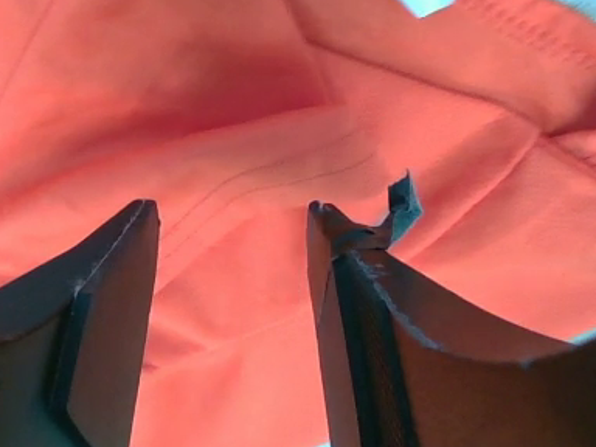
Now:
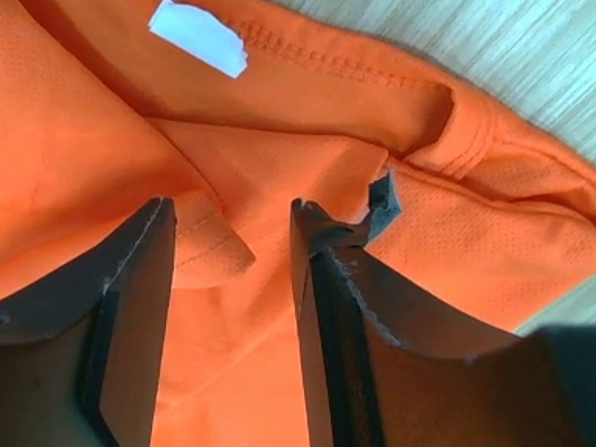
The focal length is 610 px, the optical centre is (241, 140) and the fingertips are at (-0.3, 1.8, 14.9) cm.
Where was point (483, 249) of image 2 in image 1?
out of view
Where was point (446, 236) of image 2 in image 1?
[581, 224]
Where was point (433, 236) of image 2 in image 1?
[569, 221]
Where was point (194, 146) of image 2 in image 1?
[344, 81]
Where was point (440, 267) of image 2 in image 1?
[566, 253]
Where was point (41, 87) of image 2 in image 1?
out of view
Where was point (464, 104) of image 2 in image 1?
out of view
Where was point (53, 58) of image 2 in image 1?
out of view
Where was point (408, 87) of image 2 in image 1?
[586, 67]
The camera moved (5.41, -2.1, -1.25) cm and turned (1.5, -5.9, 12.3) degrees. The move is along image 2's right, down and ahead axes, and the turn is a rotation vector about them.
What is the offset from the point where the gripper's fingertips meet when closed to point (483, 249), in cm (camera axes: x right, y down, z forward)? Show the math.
Match in image 1: out of view, so can't triangulate
Depth: about 16.2 cm
Right of the camera = (x - centre x) * depth / focal length = (483 - 241) * 16.2 / 610 = 6.4 cm
Down from the camera = (y - centre y) * depth / focal length = (249 - 140) * 16.2 / 610 = 2.9 cm
Offset = (right, down, depth) - fingertips = (6.4, 2.9, 16.2) - (-0.3, 1.8, 14.9) = (6.7, 1.1, 1.3) cm
If I closed now, would that point be between the fingertips? no
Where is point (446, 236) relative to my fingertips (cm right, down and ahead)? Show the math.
Match in image 1: (581, 224)
Lens distortion: small
Without the rotation = (581, 224) rotated by (-1.5, 5.9, -12.3) degrees = (682, 160)
Disparity in x = 682 - 446 = 236 px
Pixels from centre = 682 - 241 = 441 px
Depth = (focal length * move right - pixels from centre * move ahead) / disparity = (610 * 5.41 - 441 * (-1.25)) / 236 = (3300.1 - (-551.25)) / 236 = 3851.35 / 236 = 16.3 cm
Right of the camera = (x - centre x) * depth / focal length = (446 - 241) * 16.3 / 610 = 5.5 cm
Down from the camera = (y - centre y) * depth / focal length = (236 - 140) * 16.3 / 610 = 2.6 cm
Offset = (right, down, depth) - fingertips = (5.5, 2.6, 16.3) - (-0.3, 1.8, 14.9) = (5.8, 0.8, 1.4) cm
If I closed now, would that point be between the fingertips? no
